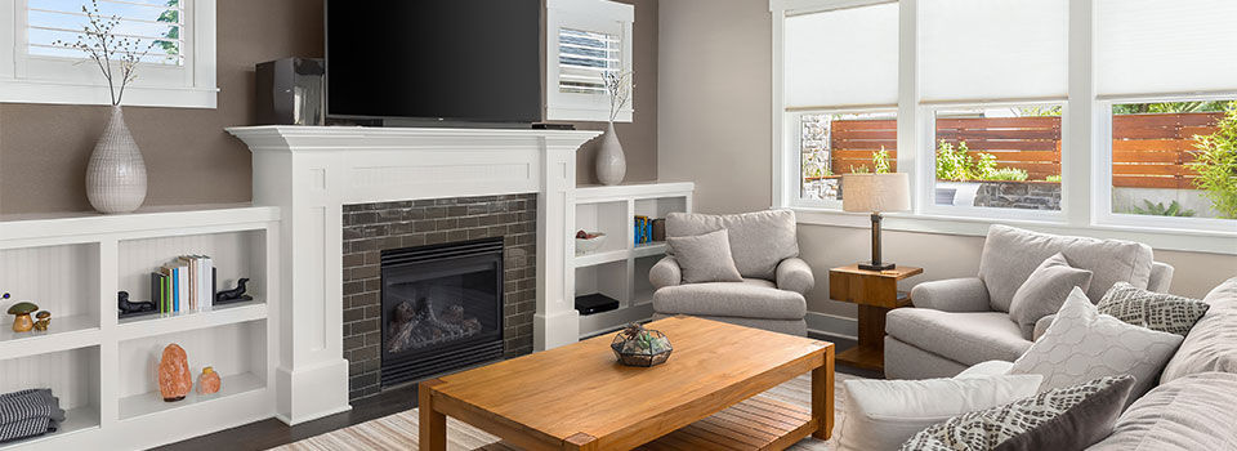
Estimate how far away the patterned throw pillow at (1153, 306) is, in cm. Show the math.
Edges: (1101, 297), (1200, 320)
Actual span ≈ 30.9 cm
Span in pixels = sqrt((1200 - 1101)^2 + (320 - 297)^2) = 102 px
Focal length ≈ 850 px
Distance from the camera = focal length * actual span / span in pixels = 850 * 30.9 / 102 = 257.5 cm
